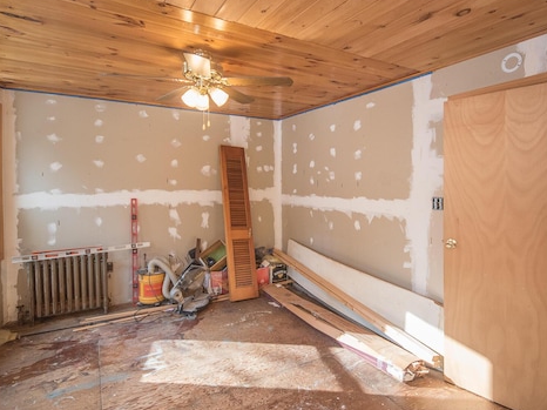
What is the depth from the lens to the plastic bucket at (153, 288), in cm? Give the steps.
Edge pixels: (153, 272), (153, 305)
Actual span across the line of sight ≈ 37.4 cm
Span in pixels = 305 − 272 = 33 px
Focal length ≈ 330 px
Distance from the camera = focal length × actual span / span in pixels = 330 × 37.4 / 33 = 374.0 cm
